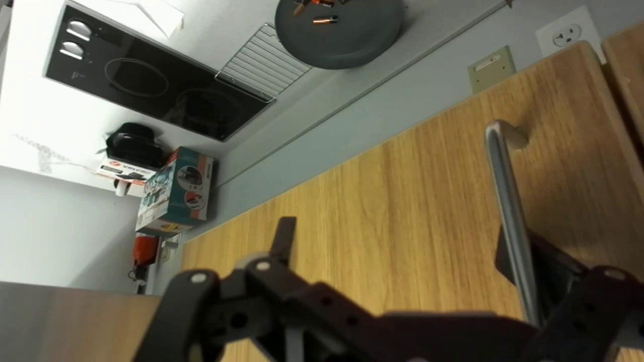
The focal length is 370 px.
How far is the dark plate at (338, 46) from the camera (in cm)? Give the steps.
Physical size ≈ 25.4 cm
Edge pixels: (277, 34), (397, 34)
Apparent size = 397 - 277 = 120 px
Distance from the camera = focal length * physical size / apparent size = 370 * 25.4 / 120 = 78.3 cm
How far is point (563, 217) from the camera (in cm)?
16.0
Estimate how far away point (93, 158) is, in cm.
133.8
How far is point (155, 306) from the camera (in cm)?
42.6
